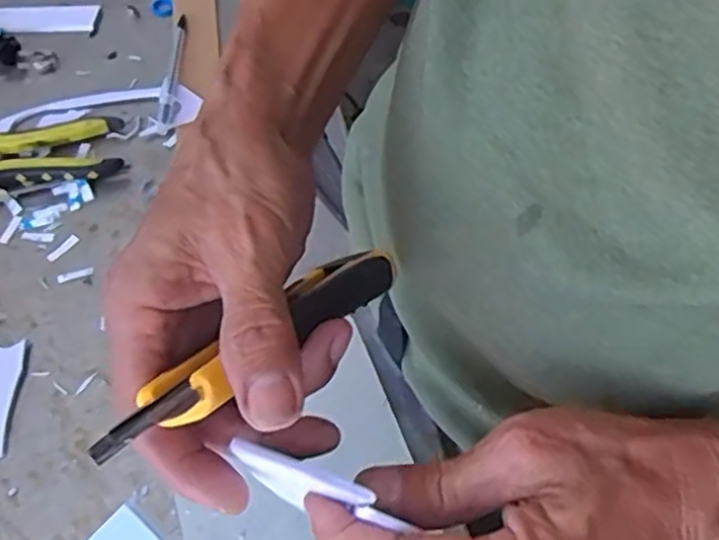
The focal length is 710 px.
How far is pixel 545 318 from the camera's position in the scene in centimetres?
26.5

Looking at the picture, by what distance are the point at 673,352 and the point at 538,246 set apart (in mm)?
61

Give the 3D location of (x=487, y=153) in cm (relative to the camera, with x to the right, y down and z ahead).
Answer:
(4.7, -4.3, 26.1)

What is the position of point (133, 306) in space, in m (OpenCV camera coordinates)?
(-0.077, 0.012, 0.242)

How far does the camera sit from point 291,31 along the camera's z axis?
299 mm

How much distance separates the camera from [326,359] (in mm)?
268

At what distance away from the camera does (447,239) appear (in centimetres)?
28.8

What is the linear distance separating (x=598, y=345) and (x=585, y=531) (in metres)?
0.073

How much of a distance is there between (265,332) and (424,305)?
0.373 ft

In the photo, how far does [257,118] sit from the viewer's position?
0.871 ft

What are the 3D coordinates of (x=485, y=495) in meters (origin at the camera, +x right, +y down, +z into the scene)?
(0.042, 0.076, 0.238)

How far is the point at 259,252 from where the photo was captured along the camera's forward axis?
23.8 centimetres

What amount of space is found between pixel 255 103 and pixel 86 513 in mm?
277

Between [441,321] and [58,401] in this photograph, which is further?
[58,401]

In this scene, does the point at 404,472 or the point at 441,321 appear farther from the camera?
the point at 441,321

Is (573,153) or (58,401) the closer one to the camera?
(573,153)

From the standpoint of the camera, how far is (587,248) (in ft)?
0.797

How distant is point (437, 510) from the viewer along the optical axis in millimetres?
244

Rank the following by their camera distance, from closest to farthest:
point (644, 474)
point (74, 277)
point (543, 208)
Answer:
point (644, 474)
point (543, 208)
point (74, 277)

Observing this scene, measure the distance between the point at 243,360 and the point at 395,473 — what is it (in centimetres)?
7.2

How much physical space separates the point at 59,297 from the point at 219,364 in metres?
0.306

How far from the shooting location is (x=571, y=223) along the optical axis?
247mm

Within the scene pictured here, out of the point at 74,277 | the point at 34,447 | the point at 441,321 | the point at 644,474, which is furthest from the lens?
the point at 74,277
